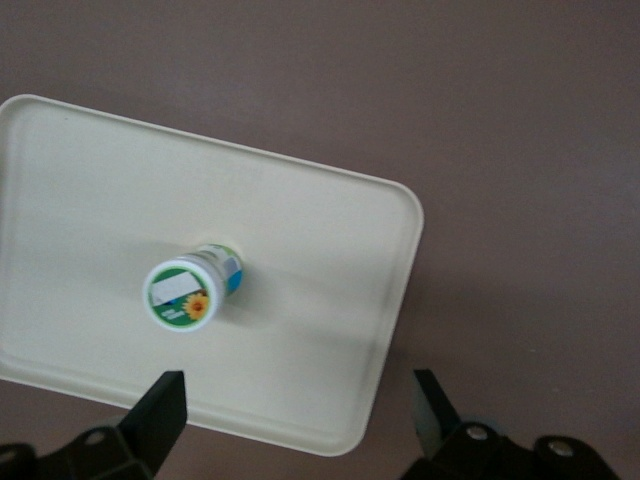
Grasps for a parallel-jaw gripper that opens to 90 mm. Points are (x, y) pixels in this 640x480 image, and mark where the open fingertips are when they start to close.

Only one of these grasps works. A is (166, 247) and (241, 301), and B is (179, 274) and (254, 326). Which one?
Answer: A

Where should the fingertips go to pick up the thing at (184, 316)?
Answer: [[166, 246], [225, 322]]

